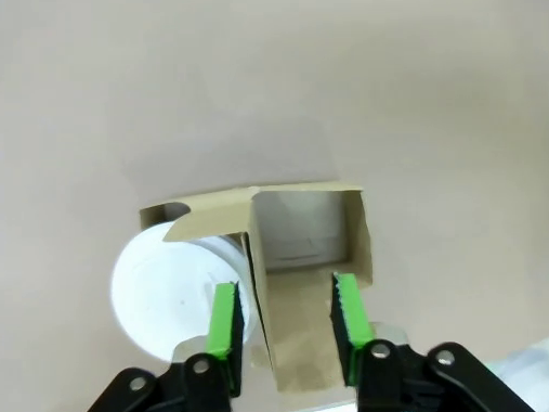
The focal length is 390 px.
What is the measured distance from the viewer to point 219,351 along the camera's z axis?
116 mm

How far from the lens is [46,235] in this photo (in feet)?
1.26

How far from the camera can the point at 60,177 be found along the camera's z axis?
1.240ft

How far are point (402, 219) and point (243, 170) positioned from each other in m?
0.17

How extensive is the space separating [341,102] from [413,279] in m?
0.21

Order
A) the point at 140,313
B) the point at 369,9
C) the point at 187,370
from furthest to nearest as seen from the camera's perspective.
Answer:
the point at 369,9
the point at 140,313
the point at 187,370

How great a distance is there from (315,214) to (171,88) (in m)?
0.19

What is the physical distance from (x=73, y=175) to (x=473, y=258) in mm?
457

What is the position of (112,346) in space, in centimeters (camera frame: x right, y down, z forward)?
(-18.3, 15.9, 40.0)

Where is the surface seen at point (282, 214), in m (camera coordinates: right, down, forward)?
(0.008, 0.008, 0.396)

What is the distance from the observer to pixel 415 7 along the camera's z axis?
0.38 m

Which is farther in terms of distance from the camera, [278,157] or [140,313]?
[278,157]

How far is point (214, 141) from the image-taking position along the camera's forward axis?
1.261 ft

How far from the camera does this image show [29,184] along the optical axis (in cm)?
37.6

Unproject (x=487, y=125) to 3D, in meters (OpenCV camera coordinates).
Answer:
(0.245, -0.092, 0.399)

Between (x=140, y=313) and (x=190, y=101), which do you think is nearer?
(x=140, y=313)

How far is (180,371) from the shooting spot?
10.6cm

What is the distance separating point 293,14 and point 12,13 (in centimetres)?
33.3

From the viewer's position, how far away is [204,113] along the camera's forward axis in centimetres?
38.1

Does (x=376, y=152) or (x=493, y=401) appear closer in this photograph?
(x=493, y=401)

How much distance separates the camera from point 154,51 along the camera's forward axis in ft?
1.22

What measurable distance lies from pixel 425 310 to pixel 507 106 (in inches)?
10.17

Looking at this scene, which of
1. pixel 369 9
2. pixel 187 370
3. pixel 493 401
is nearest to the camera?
pixel 493 401
